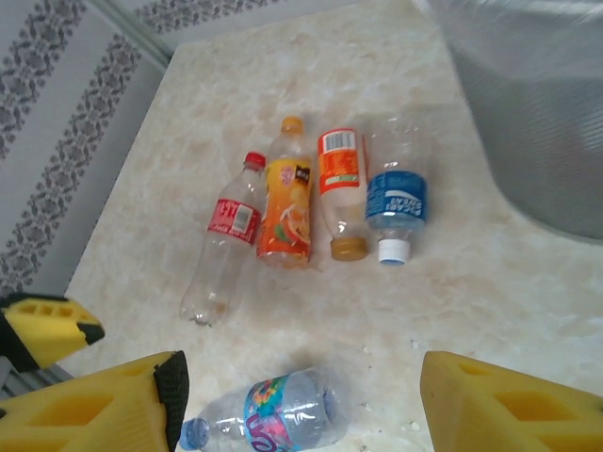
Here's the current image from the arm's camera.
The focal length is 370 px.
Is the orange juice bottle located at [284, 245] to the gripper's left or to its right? left
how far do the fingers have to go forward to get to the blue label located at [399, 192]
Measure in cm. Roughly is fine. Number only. 27
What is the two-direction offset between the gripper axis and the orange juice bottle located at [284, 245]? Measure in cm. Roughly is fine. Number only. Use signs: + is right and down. (-2, 12)
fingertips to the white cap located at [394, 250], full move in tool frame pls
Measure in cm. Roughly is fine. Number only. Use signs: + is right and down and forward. (9, 10, 25)
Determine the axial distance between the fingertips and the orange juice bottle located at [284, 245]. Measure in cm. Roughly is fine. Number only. 30
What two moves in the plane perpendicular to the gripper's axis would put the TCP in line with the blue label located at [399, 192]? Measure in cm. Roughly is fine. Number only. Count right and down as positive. (10, 5)
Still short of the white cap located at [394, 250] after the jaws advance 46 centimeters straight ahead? No.
